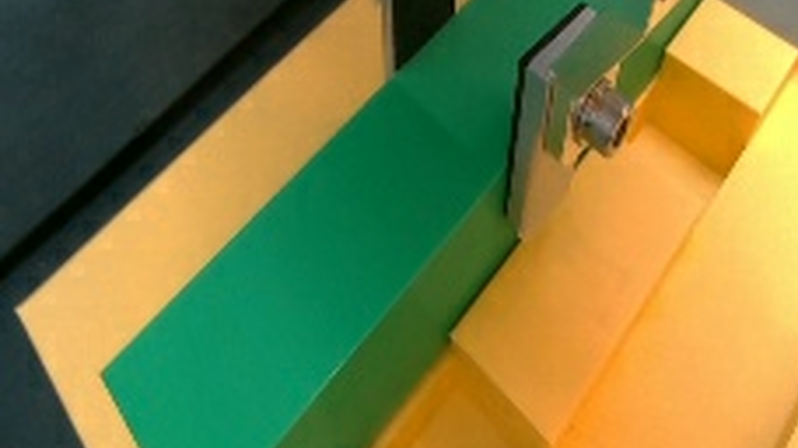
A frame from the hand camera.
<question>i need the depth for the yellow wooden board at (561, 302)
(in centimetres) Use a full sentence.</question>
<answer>Seen from the camera, the yellow wooden board at (561, 302) lies at a depth of 14.4 centimeters.</answer>
